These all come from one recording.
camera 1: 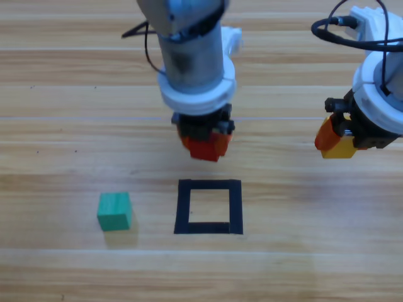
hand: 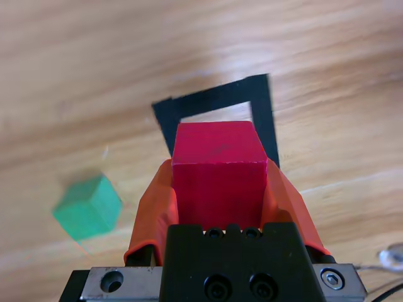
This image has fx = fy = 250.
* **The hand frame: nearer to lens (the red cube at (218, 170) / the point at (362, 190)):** the red cube at (218, 170)
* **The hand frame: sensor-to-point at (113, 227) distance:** 9.1 inches
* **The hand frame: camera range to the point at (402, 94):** 8.5 inches
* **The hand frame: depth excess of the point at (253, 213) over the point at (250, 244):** 1.8 inches
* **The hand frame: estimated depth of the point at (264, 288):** 2.5 inches
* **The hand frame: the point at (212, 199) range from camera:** 4.5 inches
